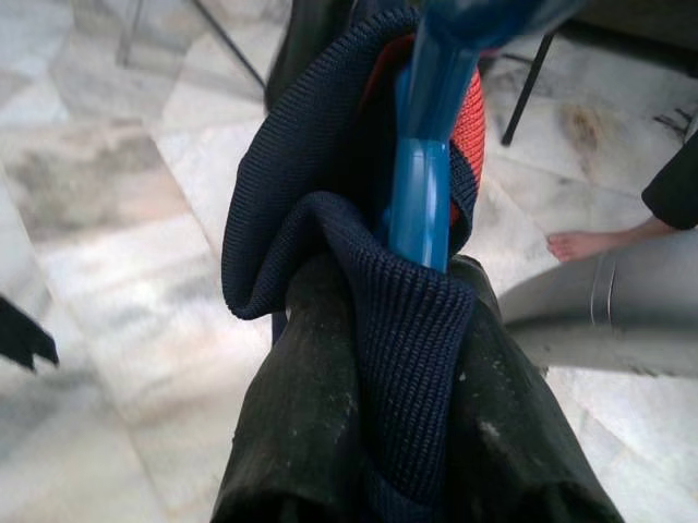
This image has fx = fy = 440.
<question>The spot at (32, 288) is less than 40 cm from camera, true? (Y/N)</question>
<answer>N</answer>
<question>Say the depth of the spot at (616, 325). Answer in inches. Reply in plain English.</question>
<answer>In this image, the depth of the spot at (616, 325) is roughly 11.6 in.</answer>
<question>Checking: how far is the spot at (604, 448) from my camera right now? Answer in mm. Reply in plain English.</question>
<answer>The spot at (604, 448) sits 813 mm from the camera.</answer>
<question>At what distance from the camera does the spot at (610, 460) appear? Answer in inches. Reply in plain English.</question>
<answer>The distance from the camera to the spot at (610, 460) is 31.6 in.</answer>
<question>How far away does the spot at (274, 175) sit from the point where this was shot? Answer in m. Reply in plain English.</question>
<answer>The estimated depth of the spot at (274, 175) from the camera is 0.088 m.</answer>
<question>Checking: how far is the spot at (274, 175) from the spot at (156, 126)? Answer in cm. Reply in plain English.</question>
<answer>The straight-line distance between the spot at (274, 175) and the spot at (156, 126) is 105.2 cm.</answer>
